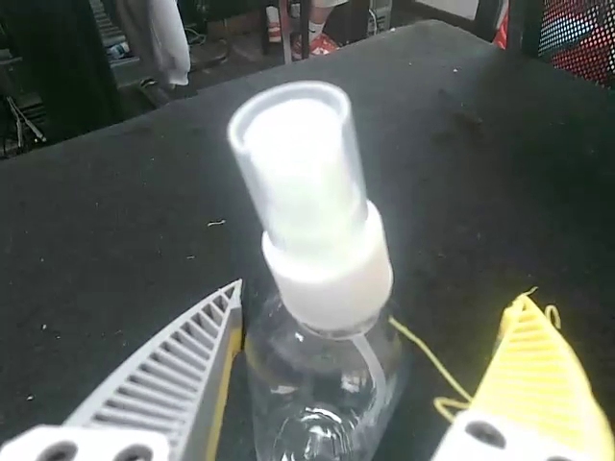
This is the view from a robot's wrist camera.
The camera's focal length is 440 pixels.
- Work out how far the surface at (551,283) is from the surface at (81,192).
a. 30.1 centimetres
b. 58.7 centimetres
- a. 30.1 centimetres
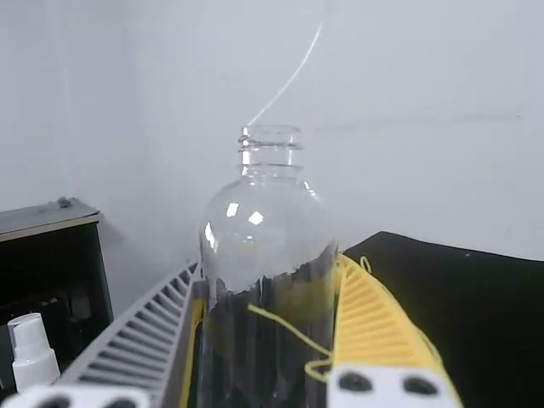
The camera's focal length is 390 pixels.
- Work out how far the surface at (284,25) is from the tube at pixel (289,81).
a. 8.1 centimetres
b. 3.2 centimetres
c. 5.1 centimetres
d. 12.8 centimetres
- a. 8.1 centimetres
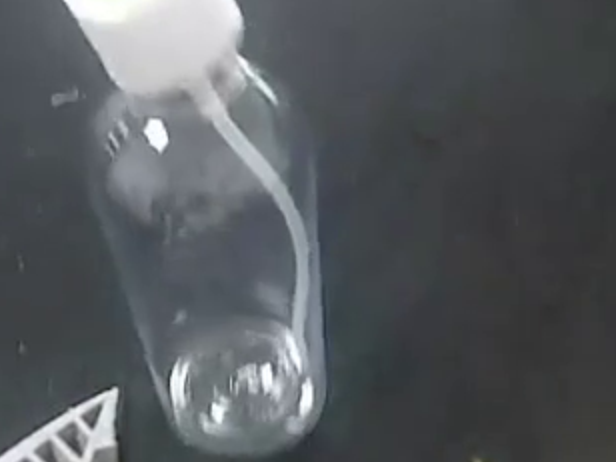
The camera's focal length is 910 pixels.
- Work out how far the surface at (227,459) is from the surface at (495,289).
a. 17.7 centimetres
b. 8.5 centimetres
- b. 8.5 centimetres
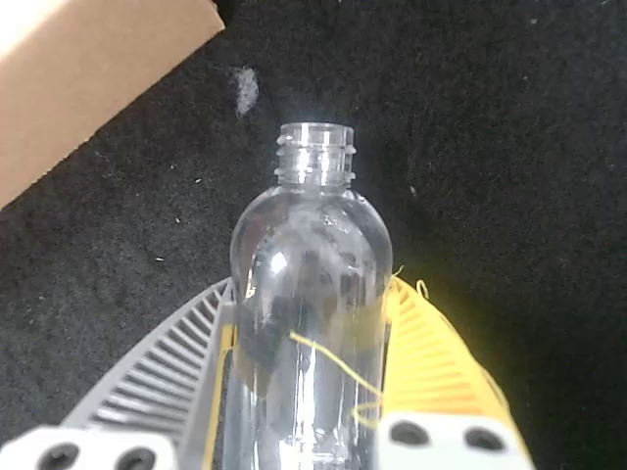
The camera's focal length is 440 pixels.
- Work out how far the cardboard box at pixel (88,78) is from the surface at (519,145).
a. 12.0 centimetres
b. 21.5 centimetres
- a. 12.0 centimetres
